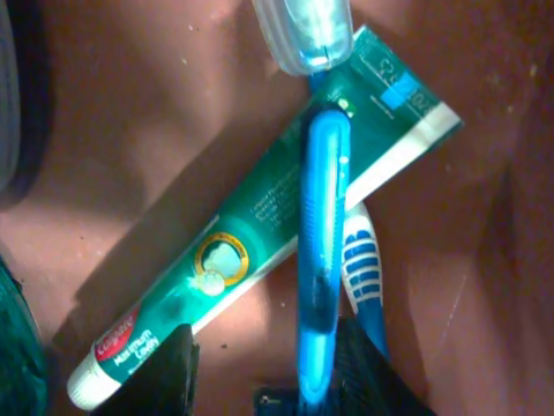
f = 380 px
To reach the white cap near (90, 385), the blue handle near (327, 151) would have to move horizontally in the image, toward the left.
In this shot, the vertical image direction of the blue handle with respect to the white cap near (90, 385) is up.
